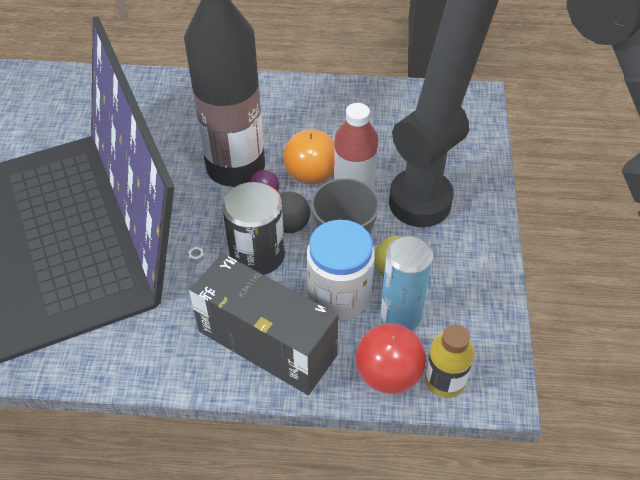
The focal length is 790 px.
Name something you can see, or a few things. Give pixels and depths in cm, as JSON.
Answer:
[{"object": "can", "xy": [254, 226], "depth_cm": 95.8}, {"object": "laptop", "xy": [84, 222], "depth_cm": 108.5}]

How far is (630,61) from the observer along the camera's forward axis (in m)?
0.68

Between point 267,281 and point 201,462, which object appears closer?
point 267,281

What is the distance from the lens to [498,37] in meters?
2.75

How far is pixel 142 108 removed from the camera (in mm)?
1246

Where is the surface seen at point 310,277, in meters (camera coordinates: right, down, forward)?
(-0.012, 0.046, 0.960)

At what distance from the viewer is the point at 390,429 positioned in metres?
0.93

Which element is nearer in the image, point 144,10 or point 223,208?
point 223,208

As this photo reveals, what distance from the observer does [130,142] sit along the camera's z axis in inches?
38.35

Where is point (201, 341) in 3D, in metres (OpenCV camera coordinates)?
(-0.147, 0.126, 0.981)

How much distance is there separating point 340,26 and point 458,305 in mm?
1963

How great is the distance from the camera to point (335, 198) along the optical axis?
1.06 m

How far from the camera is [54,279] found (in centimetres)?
102.5

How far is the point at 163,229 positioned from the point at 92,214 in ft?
0.76

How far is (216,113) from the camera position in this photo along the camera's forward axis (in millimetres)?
1031

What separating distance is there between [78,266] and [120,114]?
0.21m

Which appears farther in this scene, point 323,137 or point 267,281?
point 323,137

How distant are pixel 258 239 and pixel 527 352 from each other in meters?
0.36
